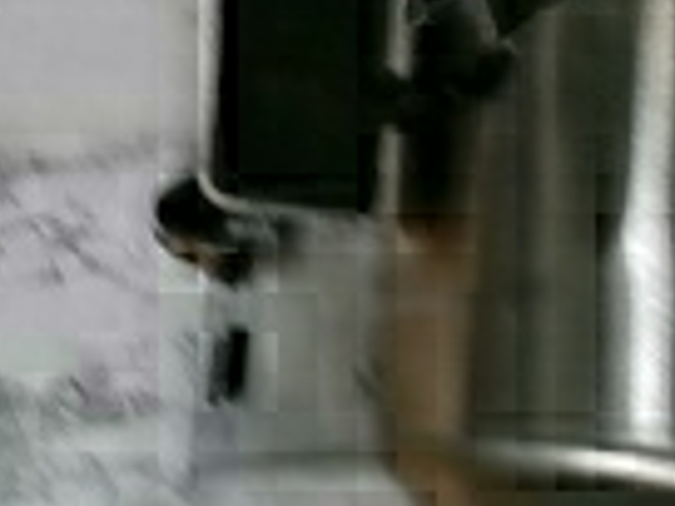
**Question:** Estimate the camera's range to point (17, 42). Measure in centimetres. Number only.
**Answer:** 37.2

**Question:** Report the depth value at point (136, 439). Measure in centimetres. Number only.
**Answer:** 36.4

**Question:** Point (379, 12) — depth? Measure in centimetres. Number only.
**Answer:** 22.9

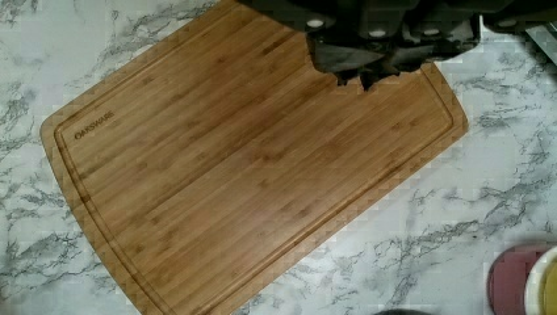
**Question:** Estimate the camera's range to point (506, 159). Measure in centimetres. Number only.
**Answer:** 45.8

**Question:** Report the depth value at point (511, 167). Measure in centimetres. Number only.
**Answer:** 45.6

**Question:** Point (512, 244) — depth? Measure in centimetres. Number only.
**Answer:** 44.1

